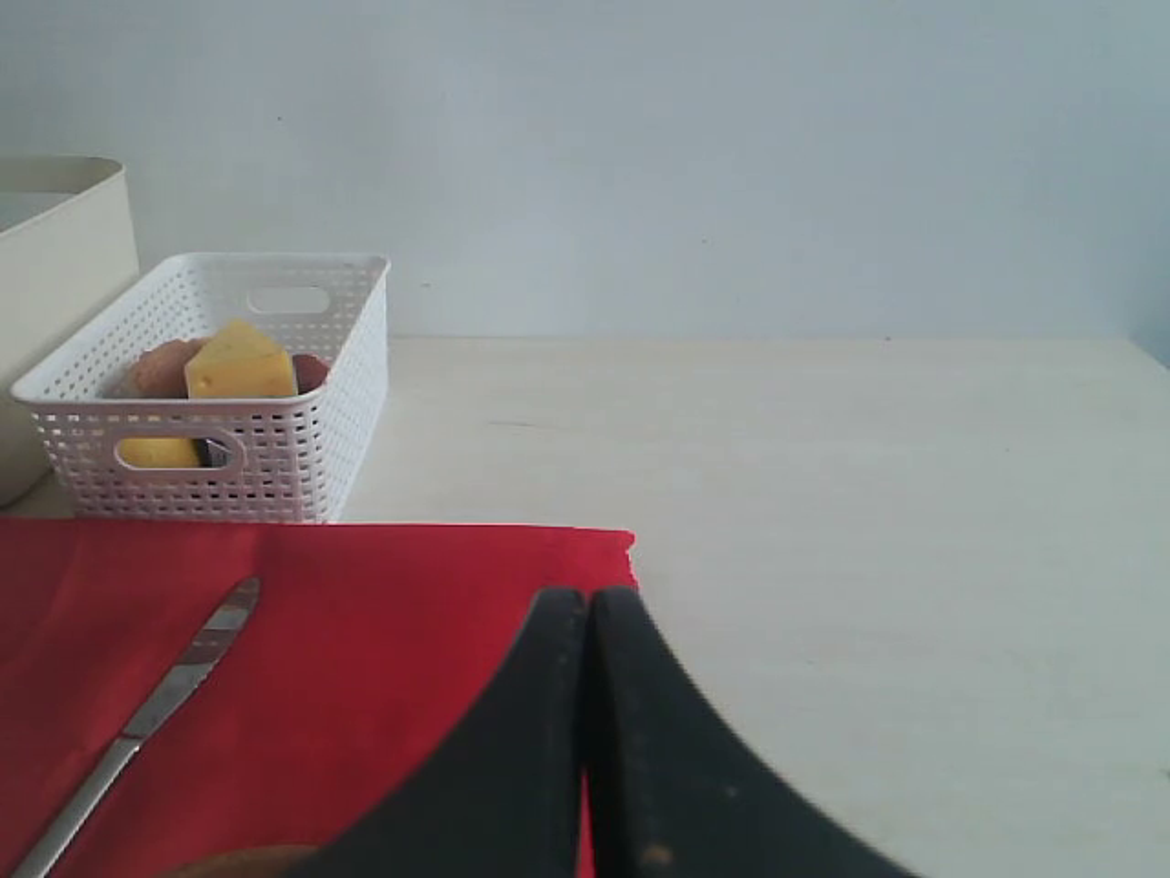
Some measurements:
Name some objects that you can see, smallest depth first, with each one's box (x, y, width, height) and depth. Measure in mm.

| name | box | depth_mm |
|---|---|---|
| red cloth | [0, 519, 634, 359] | 393 |
| silver knife | [11, 578, 249, 300] | 407 |
| yellow object | [117, 437, 84, 31] | 438 |
| white plastic basket | [13, 254, 376, 269] | 443 |
| yellow object | [185, 320, 113, 79] | 468 |
| brown round object | [130, 338, 77, 61] | 494 |
| white bin | [0, 155, 139, 350] | 506 |
| brown round object | [292, 353, 37, 40] | 581 |

